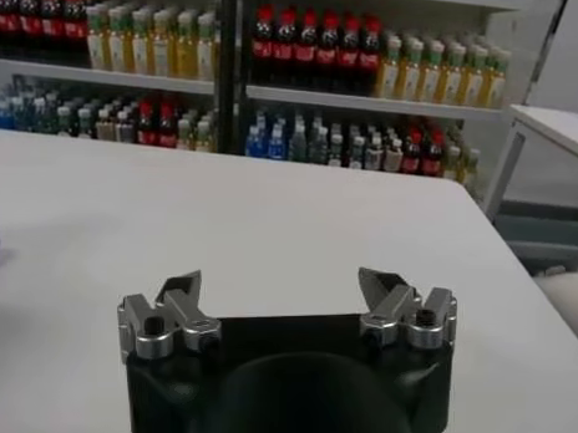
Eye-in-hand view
Input: The spot at (268, 173) is how far from the camera?
A) 0.65 meters
B) 0.99 meters
C) 0.43 meters
D) 1.49 meters
Output: A
Input: Tell me the distance from the camera to the spot at (541, 233).
A) 0.66 meters
B) 1.00 meters
C) 1.51 meters
D) 2.28 meters
Output: D
Input: how far behind the spot at (0, 295), depth-wise, is the spot at (158, 75)?
A) 1.82 meters
B) 3.20 meters
C) 1.04 meters
D) 0.59 meters
Output: C
